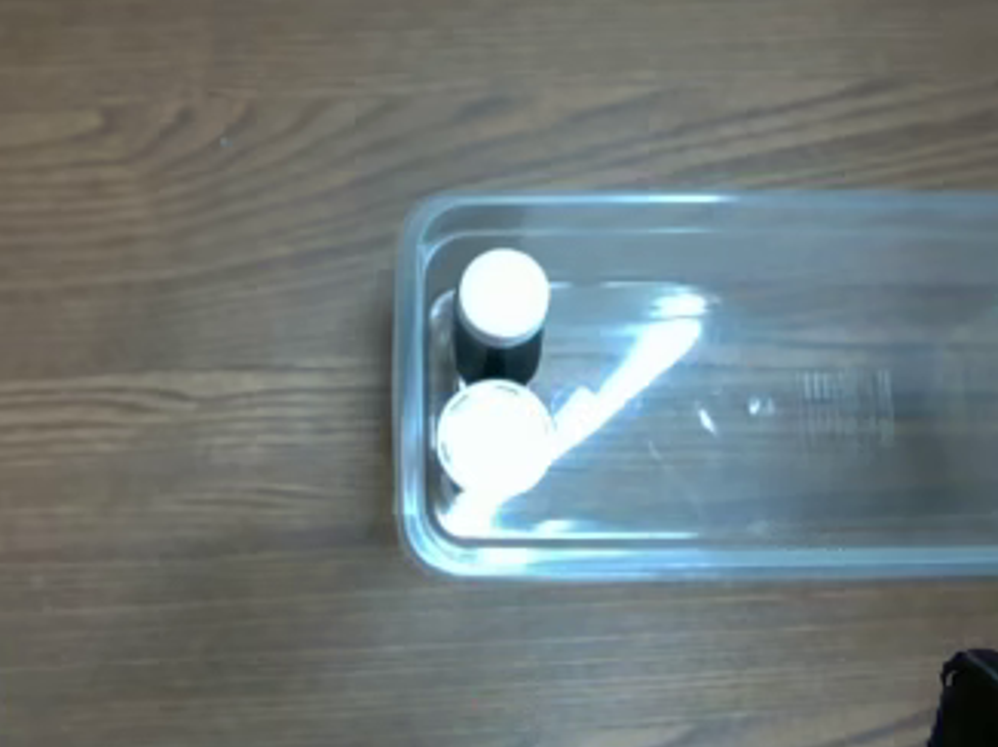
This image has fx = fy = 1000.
In the pointing direction, the distance still to close between the jaws and the container seen at (870, 387) is 0.317 m.
Along the tool axis, the bottle seen at (503, 283) sits beyond the tool tip by 0.226 m.
Lining my fingers up with the bottle seen at (503, 283) takes a sideways move of 0.015 m to the right.
In the photo, the container seen at (870, 387) is found to the right of the gripper.
